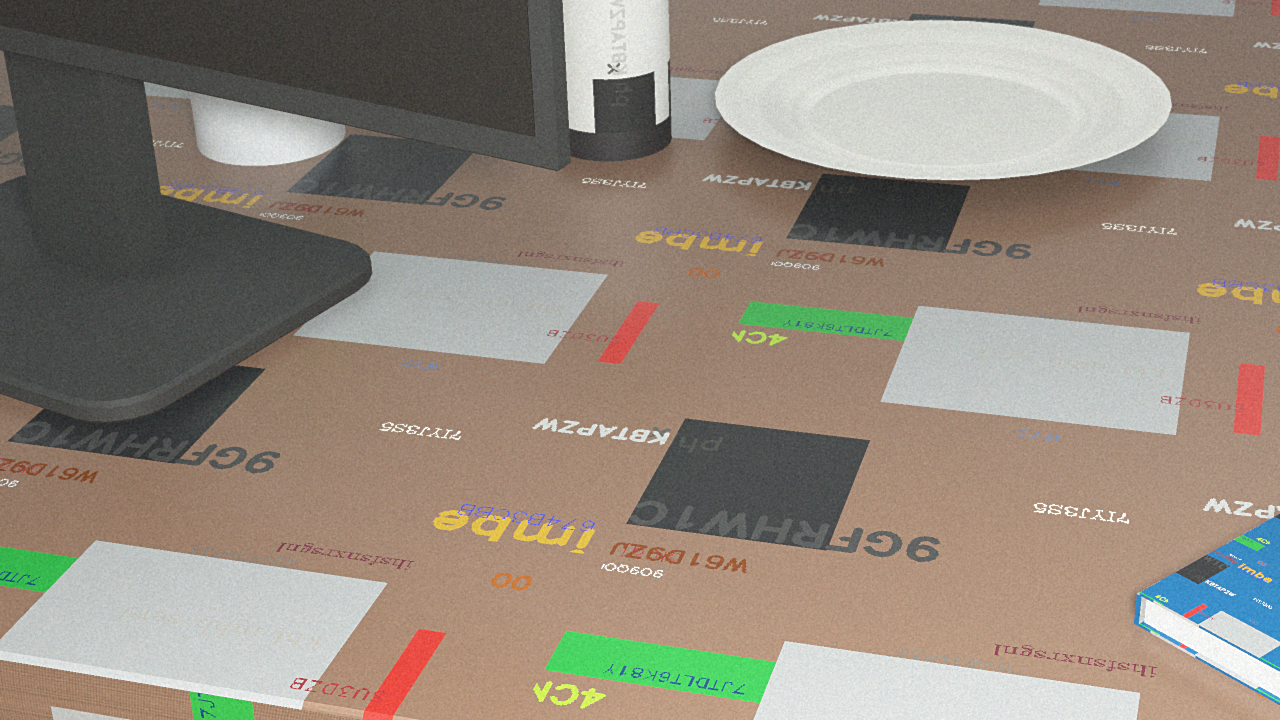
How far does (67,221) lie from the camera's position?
0.900 meters

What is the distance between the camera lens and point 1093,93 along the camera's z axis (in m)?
1.058

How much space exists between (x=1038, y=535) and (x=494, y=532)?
189mm

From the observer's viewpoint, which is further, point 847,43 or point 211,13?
point 847,43

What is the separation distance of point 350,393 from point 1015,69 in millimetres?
455

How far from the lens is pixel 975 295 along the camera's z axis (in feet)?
2.876

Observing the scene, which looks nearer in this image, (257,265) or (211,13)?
(211,13)

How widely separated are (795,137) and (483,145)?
307mm

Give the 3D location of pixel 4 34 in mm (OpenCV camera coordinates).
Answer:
(-264, -135, 856)

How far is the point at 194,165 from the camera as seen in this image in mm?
1035

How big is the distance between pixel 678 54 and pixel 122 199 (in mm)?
386

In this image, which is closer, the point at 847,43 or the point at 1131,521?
the point at 1131,521

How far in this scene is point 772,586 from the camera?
0.687 m

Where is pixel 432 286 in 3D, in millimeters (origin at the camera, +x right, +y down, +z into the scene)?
(-91, -32, 902)

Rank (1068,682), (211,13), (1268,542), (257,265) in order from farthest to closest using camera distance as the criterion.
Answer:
(257,265) > (211,13) > (1268,542) > (1068,682)

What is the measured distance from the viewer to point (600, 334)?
0.855 meters

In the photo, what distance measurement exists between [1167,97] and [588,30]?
0.292 metres

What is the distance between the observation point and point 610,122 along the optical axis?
3.323 feet

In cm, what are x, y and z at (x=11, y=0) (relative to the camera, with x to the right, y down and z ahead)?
(-25.7, -14.7, 84.4)

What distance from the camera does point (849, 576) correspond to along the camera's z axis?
69.1 cm

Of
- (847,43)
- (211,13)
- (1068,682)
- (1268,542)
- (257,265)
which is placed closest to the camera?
(1068,682)

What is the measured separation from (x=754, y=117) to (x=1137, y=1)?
313 mm

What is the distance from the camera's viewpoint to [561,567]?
0.702 meters
